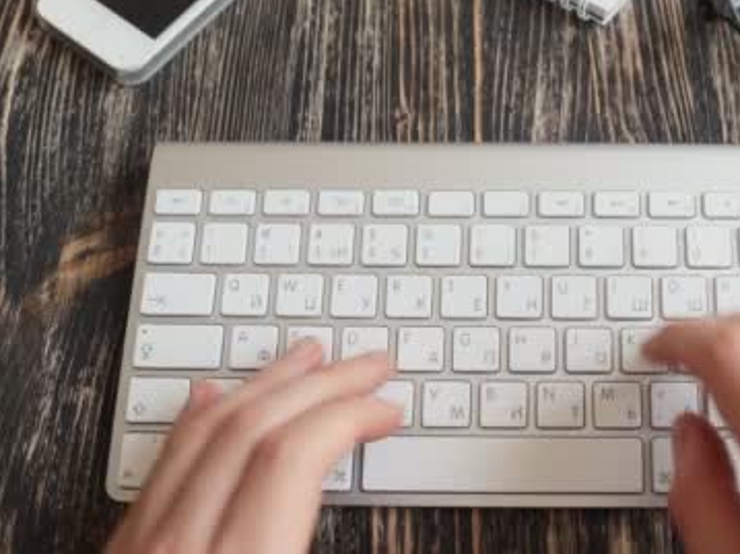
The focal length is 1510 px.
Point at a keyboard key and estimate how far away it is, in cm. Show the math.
Pixel: (503, 464)
Endpoints: (361, 466), (642, 466)
Apparent size = 642 - 361 = 281 px
Actual size ≈ 9.6 cm
Depth = focal length * actual size / apparent size = 1510 * 9.6 / 281 = 51.6 cm
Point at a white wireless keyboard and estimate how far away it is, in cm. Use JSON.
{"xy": [497, 293], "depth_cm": 53.8}
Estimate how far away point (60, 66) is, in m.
0.58
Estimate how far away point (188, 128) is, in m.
0.58
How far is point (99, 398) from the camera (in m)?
0.53
